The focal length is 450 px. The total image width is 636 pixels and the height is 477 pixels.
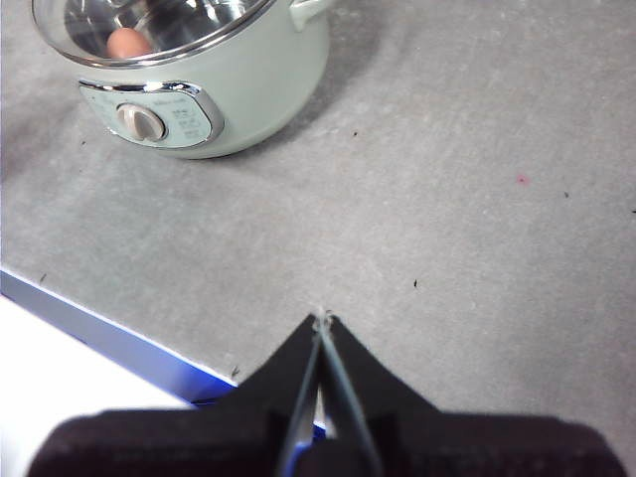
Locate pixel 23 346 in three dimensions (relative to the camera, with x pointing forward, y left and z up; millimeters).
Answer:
(386, 260, -94)

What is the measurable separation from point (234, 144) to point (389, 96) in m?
0.162

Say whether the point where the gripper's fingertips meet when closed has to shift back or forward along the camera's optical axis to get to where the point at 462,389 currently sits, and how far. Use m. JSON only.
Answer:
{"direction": "forward", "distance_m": 0.190}

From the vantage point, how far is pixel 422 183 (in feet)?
1.316

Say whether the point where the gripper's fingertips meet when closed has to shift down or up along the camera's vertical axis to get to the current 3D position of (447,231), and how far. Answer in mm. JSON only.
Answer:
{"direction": "up", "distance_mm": 31}

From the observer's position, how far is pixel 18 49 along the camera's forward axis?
1.872ft

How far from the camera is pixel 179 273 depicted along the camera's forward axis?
0.400 metres

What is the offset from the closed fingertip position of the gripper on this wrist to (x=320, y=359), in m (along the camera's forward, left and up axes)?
(-0.020, 0.001, -0.005)

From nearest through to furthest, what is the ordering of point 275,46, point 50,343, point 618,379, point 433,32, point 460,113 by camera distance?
point 618,379
point 275,46
point 50,343
point 460,113
point 433,32

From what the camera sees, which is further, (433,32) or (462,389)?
(433,32)

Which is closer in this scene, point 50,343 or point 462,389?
point 462,389

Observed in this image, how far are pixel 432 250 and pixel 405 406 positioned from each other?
0.988 ft

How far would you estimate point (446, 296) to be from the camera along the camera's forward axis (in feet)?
1.161

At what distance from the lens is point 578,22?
45.0cm

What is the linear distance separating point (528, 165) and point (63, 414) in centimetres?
43.6

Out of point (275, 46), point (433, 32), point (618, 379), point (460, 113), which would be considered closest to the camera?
point (618, 379)

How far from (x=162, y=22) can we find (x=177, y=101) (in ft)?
0.503

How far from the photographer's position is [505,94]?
1.400ft

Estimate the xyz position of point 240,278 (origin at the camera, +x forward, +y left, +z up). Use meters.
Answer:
(0.389, 0.074, -0.036)

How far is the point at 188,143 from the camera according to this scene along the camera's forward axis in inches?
15.30

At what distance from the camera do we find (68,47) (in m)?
0.358

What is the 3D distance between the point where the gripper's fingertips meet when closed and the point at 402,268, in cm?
24.5

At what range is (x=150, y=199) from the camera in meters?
0.440

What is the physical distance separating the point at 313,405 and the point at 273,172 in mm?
335

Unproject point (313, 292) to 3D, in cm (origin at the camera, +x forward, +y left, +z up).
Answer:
(37.4, 1.0, -4.7)

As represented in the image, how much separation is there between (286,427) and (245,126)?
1.157 feet

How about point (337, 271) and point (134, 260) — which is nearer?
point (337, 271)
